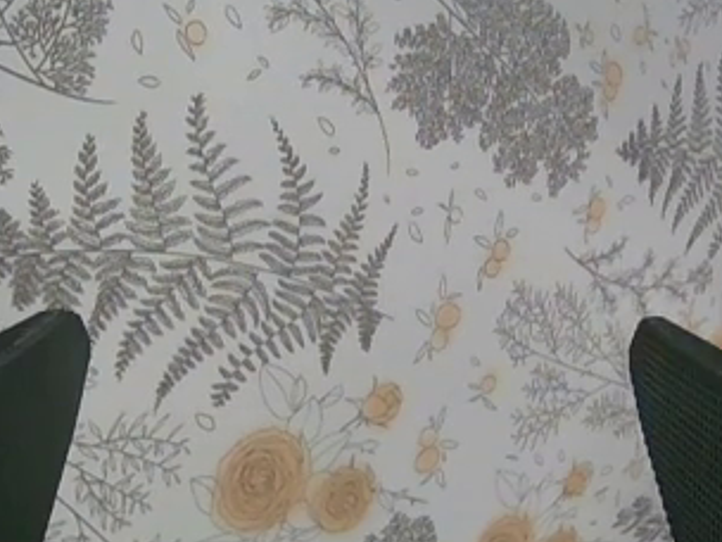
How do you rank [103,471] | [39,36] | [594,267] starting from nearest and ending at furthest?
[39,36], [103,471], [594,267]

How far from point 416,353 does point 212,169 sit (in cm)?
11.9

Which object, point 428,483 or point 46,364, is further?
point 428,483

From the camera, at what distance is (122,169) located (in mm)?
279

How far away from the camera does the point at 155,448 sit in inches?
12.15

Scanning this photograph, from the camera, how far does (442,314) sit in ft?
1.227

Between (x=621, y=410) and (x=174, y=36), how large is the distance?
29.5 cm

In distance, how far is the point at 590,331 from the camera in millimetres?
434

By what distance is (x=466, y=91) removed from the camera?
35.5cm

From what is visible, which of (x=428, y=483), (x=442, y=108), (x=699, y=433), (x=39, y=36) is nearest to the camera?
(x=699, y=433)

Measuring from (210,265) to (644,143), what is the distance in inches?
8.87

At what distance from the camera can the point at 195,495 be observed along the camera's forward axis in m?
0.323

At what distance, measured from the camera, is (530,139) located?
38.3 cm

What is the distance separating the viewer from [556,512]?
449mm

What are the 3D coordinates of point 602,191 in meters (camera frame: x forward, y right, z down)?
(0.417, 0.108, -0.036)

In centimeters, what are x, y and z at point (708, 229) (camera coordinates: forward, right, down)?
(47.5, 17.8, -2.1)

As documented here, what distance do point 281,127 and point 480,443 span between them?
174mm

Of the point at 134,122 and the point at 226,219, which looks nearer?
the point at 134,122

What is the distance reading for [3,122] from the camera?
25.6 centimetres

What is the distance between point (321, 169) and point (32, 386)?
0.665 feet

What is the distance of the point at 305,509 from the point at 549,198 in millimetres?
163

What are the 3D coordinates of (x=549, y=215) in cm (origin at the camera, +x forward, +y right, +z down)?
(39.9, 8.1, -2.4)

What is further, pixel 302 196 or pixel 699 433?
pixel 302 196
